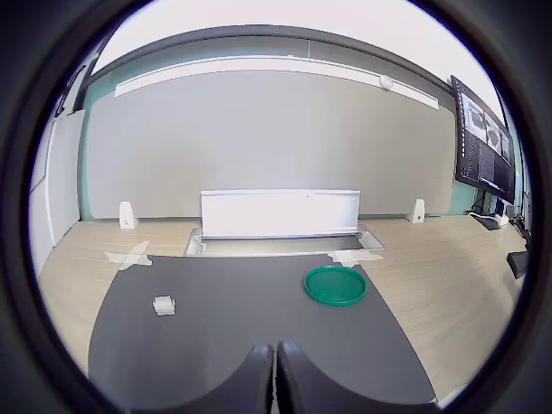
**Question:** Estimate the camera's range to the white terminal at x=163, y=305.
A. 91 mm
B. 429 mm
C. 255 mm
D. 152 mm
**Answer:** C

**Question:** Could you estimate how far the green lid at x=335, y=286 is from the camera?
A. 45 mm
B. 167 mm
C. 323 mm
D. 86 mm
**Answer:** C

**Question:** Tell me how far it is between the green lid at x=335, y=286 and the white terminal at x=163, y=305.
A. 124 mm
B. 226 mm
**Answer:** B

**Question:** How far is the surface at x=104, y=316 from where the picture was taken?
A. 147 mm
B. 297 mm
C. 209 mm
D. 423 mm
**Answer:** C

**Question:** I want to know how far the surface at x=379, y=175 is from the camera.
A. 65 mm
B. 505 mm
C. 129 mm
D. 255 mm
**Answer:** B

